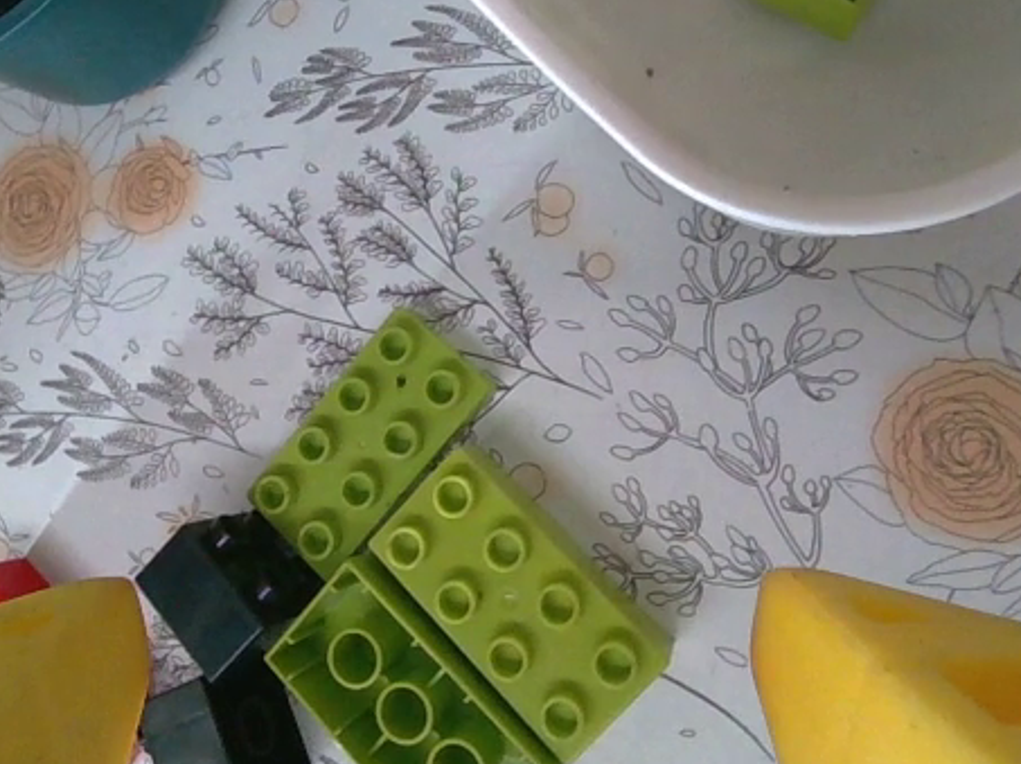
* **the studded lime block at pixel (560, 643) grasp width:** 3.3 centimeters
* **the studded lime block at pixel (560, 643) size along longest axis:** 6.2 centimeters
